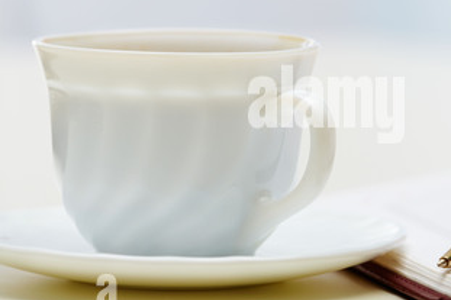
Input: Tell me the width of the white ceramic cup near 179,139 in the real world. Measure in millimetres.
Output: about 86 mm
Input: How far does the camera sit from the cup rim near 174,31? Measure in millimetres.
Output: about 509 mm
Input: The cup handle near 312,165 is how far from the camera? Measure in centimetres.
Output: about 46.4 cm
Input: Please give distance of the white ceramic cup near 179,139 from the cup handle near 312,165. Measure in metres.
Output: about 0.043 m
